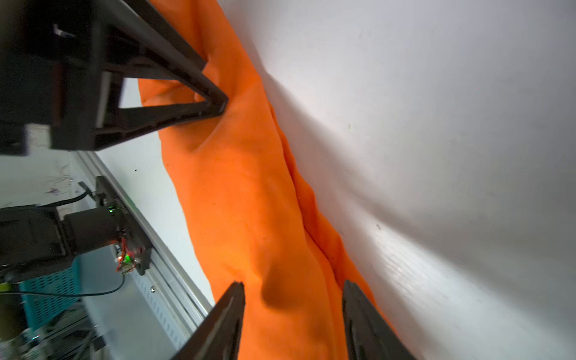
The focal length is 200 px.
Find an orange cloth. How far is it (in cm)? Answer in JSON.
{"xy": [265, 240], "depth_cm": 11.4}
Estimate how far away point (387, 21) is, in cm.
10.6
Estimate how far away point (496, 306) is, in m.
0.102
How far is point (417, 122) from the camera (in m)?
0.107
